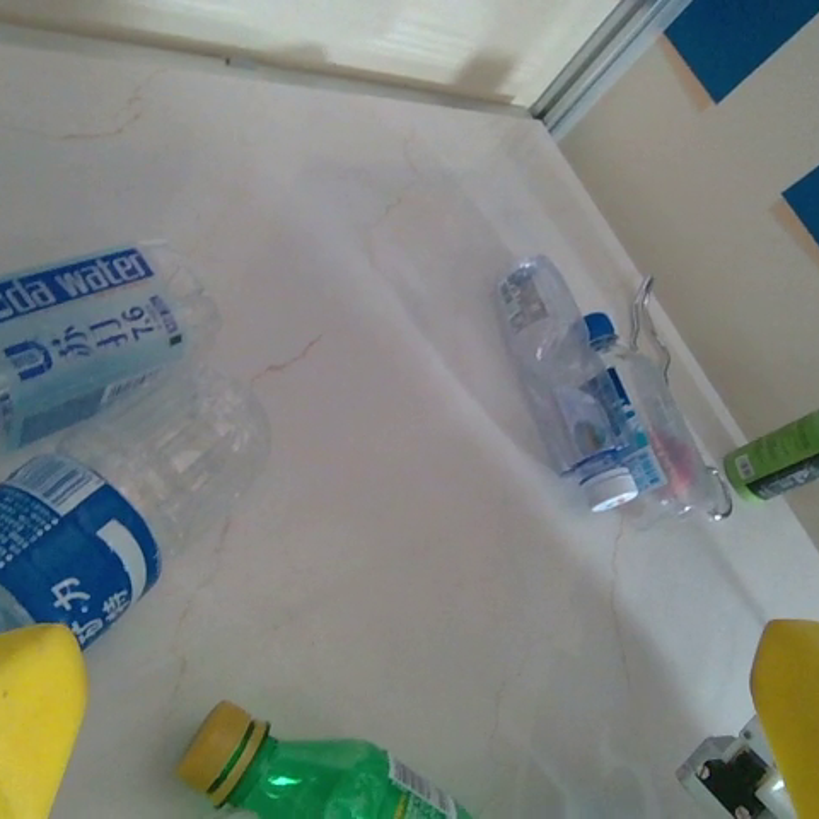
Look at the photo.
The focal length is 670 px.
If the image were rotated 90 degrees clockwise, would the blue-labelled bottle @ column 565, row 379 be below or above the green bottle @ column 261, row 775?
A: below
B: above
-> A
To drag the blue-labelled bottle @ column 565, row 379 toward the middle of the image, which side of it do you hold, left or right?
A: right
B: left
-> B
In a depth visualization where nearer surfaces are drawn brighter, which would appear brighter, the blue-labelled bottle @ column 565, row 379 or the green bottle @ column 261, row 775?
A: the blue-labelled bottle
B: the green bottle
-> B
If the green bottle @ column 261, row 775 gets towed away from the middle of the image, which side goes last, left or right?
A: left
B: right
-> B
